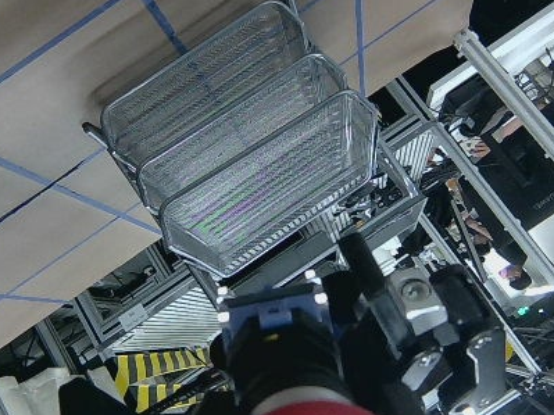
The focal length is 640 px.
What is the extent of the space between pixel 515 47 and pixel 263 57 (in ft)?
4.646

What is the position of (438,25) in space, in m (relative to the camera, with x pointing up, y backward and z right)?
(0.327, -1.156, 0.289)

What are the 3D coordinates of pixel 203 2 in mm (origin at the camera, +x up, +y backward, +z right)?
(219, -675, -78)

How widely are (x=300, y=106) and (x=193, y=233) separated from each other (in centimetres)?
20.7

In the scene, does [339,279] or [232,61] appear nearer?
[339,279]

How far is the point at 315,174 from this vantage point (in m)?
0.863

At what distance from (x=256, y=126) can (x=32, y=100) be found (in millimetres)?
258

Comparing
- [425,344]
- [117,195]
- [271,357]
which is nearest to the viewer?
[271,357]

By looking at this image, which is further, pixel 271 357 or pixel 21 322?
pixel 21 322

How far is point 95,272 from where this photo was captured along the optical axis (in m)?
1.248

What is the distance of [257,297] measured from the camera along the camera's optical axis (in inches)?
7.03

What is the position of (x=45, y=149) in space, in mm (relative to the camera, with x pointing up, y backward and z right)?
(69, -748, -274)

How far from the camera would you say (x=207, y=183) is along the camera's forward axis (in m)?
0.716

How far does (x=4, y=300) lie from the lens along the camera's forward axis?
109.5cm

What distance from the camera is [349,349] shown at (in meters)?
0.206

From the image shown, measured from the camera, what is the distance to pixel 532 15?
1.938 m

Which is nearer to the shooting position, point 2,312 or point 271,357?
point 271,357

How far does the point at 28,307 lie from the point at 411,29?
2.822 feet

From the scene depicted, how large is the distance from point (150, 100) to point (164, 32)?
0.355 feet

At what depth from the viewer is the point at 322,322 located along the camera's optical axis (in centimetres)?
17.5

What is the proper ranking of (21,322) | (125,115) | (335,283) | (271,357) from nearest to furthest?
(271,357) → (335,283) → (125,115) → (21,322)

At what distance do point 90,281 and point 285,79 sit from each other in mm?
735

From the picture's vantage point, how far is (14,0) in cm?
51.9
